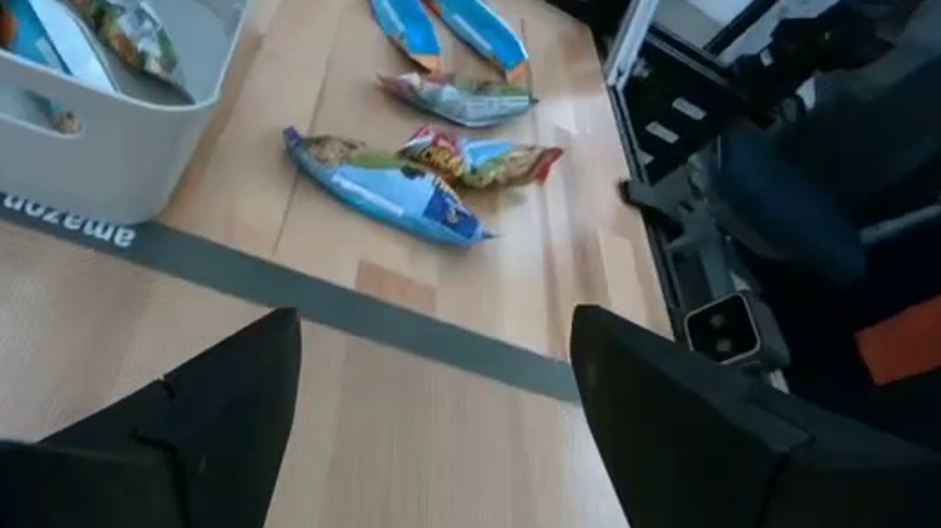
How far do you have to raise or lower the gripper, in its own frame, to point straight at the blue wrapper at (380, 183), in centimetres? Move 2.7 centimetres down.
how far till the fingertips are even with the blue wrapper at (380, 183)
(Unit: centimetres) 21.1 centimetres ahead.
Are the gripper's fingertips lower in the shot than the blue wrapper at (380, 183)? Yes.
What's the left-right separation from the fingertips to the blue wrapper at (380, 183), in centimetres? 1.5 centimetres left or so.
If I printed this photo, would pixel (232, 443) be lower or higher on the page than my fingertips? In the photo, pixel (232, 443) appears lower than the fingertips.
